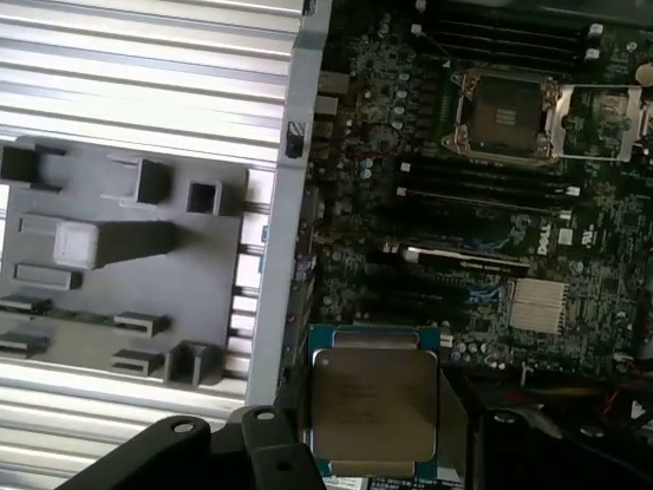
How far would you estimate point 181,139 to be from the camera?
0.43 meters

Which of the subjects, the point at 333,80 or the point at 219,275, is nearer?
the point at 333,80

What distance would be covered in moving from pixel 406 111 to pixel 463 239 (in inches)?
4.77

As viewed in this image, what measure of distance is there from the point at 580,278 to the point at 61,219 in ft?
1.53

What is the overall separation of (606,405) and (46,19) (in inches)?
23.17

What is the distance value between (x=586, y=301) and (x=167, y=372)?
369mm

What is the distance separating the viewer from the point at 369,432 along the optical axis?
0.16m

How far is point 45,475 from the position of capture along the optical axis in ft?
1.50

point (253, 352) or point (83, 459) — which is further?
point (83, 459)

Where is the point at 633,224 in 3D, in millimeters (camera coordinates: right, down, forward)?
(270, -18, 400)

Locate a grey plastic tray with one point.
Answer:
(111,270)

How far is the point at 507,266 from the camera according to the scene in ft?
1.10

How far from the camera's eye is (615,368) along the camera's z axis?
1.328ft

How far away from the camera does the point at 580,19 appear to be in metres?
0.39

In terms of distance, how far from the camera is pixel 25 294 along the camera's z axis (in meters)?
0.44

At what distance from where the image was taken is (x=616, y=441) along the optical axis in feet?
0.33

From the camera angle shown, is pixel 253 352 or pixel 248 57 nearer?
pixel 253 352

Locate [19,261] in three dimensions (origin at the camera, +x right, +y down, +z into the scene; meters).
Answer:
(-0.286, 0.015, 0.438)
